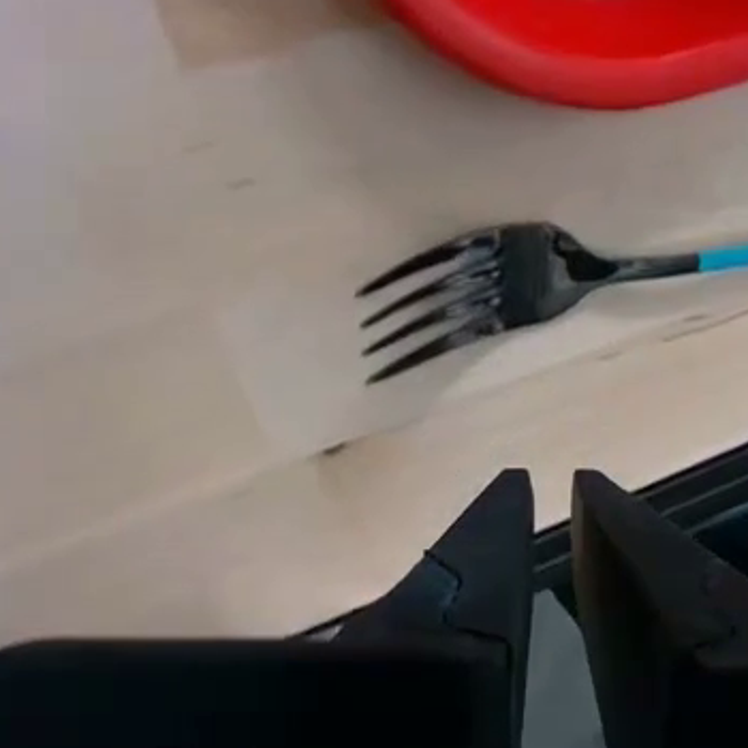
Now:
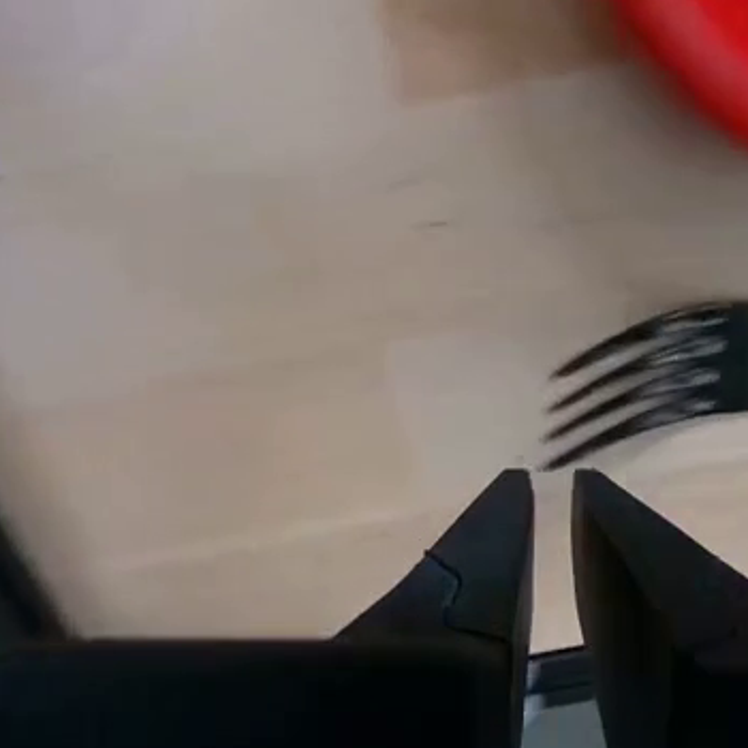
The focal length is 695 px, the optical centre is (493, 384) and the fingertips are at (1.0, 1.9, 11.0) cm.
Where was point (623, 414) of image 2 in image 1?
[435, 335]
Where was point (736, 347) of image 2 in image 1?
[519, 266]
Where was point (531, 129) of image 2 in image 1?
[305, 88]
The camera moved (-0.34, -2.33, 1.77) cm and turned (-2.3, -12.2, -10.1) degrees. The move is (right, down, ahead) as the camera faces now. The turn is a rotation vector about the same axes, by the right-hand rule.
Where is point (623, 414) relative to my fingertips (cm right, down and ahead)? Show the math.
Match in image 1: (435, 335)
Lens distortion: small
With the camera's turn undone = (435, 335) rotated by (2.3, 12.2, 10.1) degrees = (595, 310)
Shift in y = 310 - 414 = -104 px
Pixels from centre = 310 - 384 = -74 px
Depth = (focal length * move down - pixels from centre * move ahead) / shift = (695 * (-2.33) - (-74) * 1.77) / (-104) = (-1619.35 - (-130.98)) / (-104) = -1488.37 / (-104) = 14.3 cm
Right of the camera = (x - centre x) * depth / focal length = (623 - 493) * 14.3 / 695 = 2.7 cm
Down from the camera = (y - centre y) * depth / focal length = (414 - 384) * 14.3 / 695 = 0.6 cm
Offset = (right, down, depth) - fingertips = (2.7, 0.6, 14.3) - (1.0, 1.9, 11.0) = (1.7, -1.3, 3.3) cm
Between the fingers? no
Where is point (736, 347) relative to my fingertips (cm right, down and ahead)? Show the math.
Match in image 1: (519, 266)
Lens distortion: small
With the camera's turn undone = (519, 266) rotated by (2.3, 12.2, 10.1) degrees = (695, 253)
Shift in y = 253 - 347 = -94 px
Pixels from centre = 253 - 384 = -131 px
Depth = (focal length * move down - pixels from centre * move ahead) / shift = (695 * (-2.33) - (-131) * 1.77) / (-94) = (-1619.35 - (-231.87)) / (-94) = -1387.48 / (-94) = 14.8 cm
Right of the camera = (x - centre x) * depth / focal length = (736 - 493) * 14.8 / 695 = 5.2 cm
Down from the camera = (y - centre y) * depth / focal length = (347 - 384) * 14.8 / 695 = -0.8 cm
Offset = (right, down, depth) - fingertips = (5.2, -0.8, 14.8) - (1.0, 1.9, 11.0) = (4.2, -2.7, 3.8) cm
Between the fingers? no
